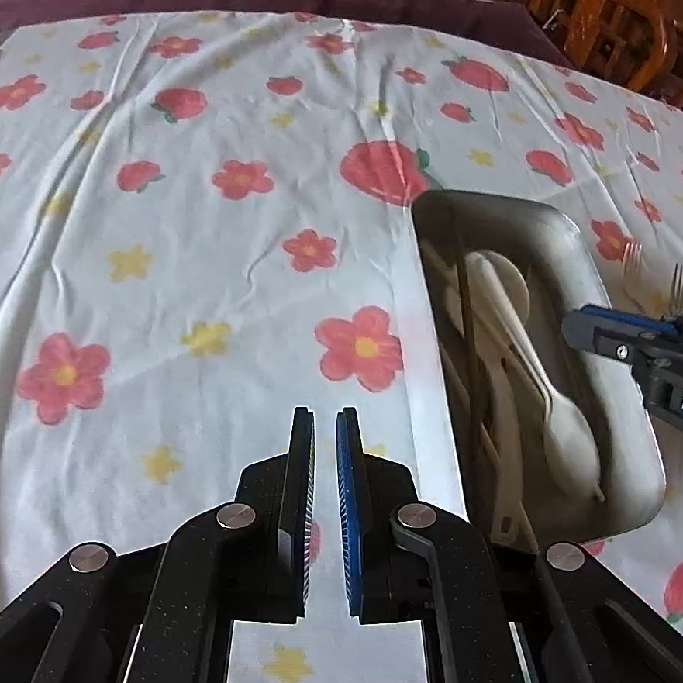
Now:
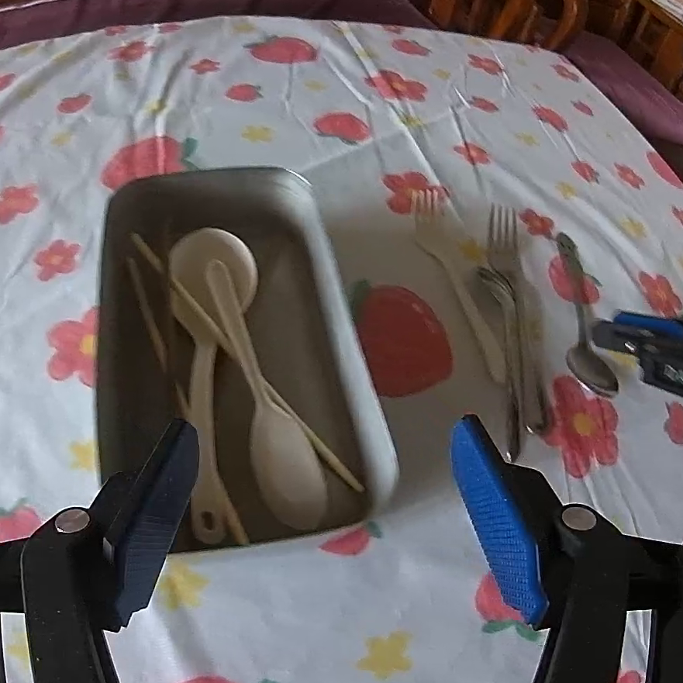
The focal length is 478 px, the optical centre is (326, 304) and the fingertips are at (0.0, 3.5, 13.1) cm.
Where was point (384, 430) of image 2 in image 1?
[654, 447]
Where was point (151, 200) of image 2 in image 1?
[438, 212]
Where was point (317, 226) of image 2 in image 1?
[582, 265]
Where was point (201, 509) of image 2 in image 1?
[502, 514]
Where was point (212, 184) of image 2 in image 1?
[488, 208]
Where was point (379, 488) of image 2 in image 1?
[635, 498]
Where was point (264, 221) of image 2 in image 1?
[515, 249]
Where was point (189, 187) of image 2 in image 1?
[469, 206]
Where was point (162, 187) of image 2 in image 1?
[449, 202]
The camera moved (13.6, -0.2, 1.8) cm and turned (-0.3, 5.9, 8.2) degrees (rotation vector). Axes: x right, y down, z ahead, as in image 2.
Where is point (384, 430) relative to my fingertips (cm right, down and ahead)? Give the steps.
Same point in image 1: (654, 447)
Lens distortion: too large to triangulate
Depth by eye: about 19.6 cm
Right of the camera: about 2.5 cm
Down from the camera: about 5.3 cm
From the fingertips = (right, down, depth) - fingertips = (2.5, 5.3, 19.6) - (0.0, 3.5, 13.1) = (2.5, 1.8, 6.5) cm
Between the fingers? no
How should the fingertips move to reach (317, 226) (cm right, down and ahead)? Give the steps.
Same point in image 1: (582, 265)
Lens distortion: too large to triangulate
Depth by eye: about 26.5 cm
Right of the camera = (x - centre x) * depth / focal length = (317 - 326) * 26.5 / 478 = -0.5 cm
Down from the camera = (y - centre y) * depth / focal length = (226 - 304) * 26.5 / 478 = -4.3 cm
From the fingertips = (right, down, depth) - fingertips = (-0.5, -4.3, 26.5) - (0.0, 3.5, 13.1) = (-0.5, -7.8, 13.4) cm
Between the fingers? no
